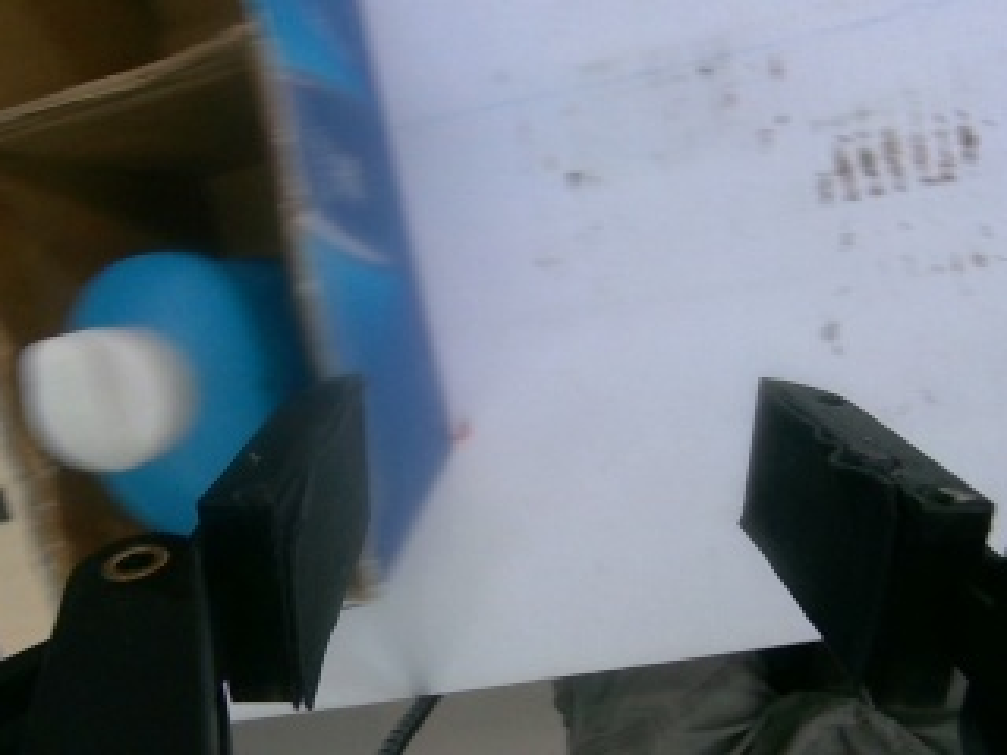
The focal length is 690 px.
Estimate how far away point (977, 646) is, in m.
0.068
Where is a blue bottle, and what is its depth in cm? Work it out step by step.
Position in the image: (196, 322)
Edge pixels: (86, 471), (240, 261)
Size in the image = sqrt((240 - 86)^2 + (471 - 261)^2) = 260 px
Physical size: about 6.9 cm
Depth = focal length * physical size / size in the image = 690 * 6.9 / 260 = 18.3 cm
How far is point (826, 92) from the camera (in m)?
0.311
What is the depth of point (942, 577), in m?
0.070
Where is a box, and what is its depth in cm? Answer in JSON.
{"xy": [350, 221], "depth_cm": 22.4}
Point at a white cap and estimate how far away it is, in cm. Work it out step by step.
Position in the image: (102, 394)
Edge pixels: (106, 328), (106, 470)
Size in the image = 470 - 328 = 142 px
Physical size: about 3.2 cm
Depth = focal length * physical size / size in the image = 690 * 3.2 / 142 = 15.5 cm
